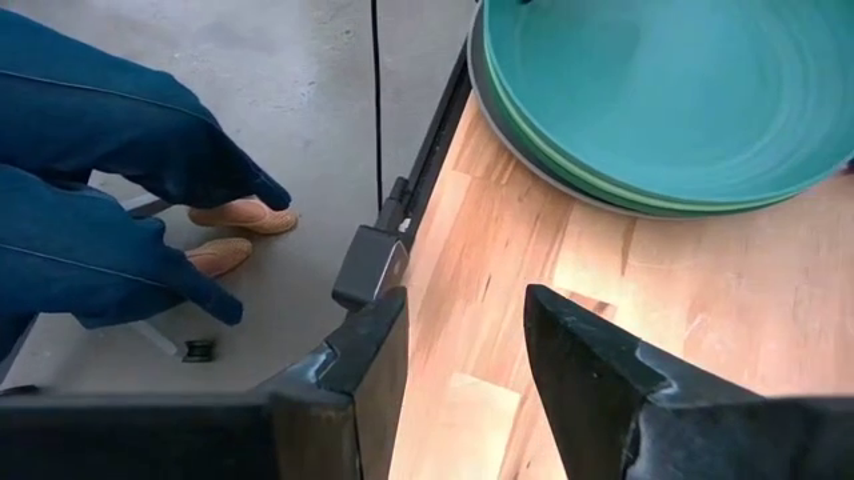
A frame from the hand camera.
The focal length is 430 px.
tool-frame up/down offset to the teal plate located at (683, 95): 45mm up
side shift to align with the teal plate located at (683, 95): 168mm to the right
axial distance tip to the teal plate located at (683, 95): 218mm
